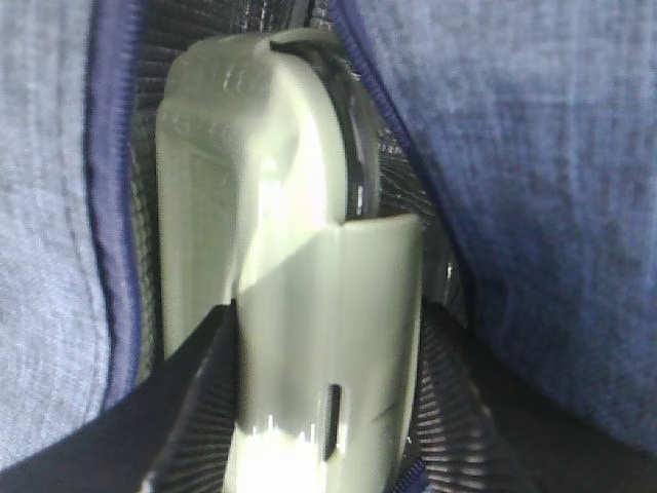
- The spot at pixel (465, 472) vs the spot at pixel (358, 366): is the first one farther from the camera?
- no
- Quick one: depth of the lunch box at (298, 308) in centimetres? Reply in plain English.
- That's 9.7 cm.
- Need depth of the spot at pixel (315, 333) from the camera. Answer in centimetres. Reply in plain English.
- Its depth is about 9.7 cm.
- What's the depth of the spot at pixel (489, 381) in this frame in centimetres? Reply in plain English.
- It's 8.2 cm away.
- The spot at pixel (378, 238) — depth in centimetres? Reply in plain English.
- It's roughly 9.6 cm from the lens.
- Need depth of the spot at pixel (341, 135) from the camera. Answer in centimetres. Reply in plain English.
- 9.6 cm.
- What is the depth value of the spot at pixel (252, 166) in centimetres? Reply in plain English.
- Its depth is about 9.6 cm.
